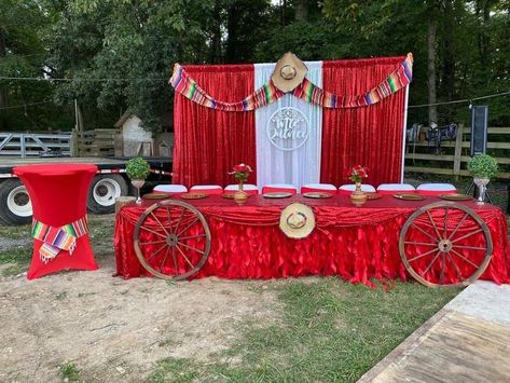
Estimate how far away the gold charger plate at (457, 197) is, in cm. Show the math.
Edges: (438, 197), (471, 197)
Actual span ≈ 30.6 cm
Span in pixels = 471 − 438 = 33 px
Focal length ≈ 400 px
Depth = focal length × actual span ÷ span in pixels = 400 × 30.6 ÷ 33 = 370.9 cm
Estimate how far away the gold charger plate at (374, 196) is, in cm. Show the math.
Edges: (367, 197), (382, 195)
Actual span ≈ 15.0 cm
Span in pixels = √((382 − 367)² + (197 − 195)²) = 15 px
Depth = focal length × actual span ÷ span in pixels = 400 × 15.0 ÷ 15 = 400.0 cm
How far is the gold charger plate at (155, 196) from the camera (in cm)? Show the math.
Edges: (142, 196), (171, 196)
Actual span ≈ 28.9 cm
Span in pixels = 171 − 142 = 29 px
Depth = focal length × actual span ÷ span in pixels = 400 × 28.9 ÷ 29 = 398.6 cm
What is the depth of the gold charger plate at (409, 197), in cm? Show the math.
Edges: (393, 196), (425, 198)
Actual span ≈ 29.9 cm
Span in pixels = √((425 − 393)² + (198 − 196)²) = 32 px
Depth = focal length × actual span ÷ span in pixels = 400 × 29.9 ÷ 32 = 373.8 cm
